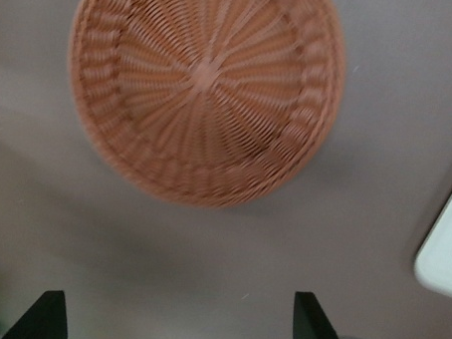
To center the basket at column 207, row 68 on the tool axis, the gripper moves 0.4 inches right and 4.9 inches up.
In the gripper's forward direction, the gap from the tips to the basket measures 11.9 inches.
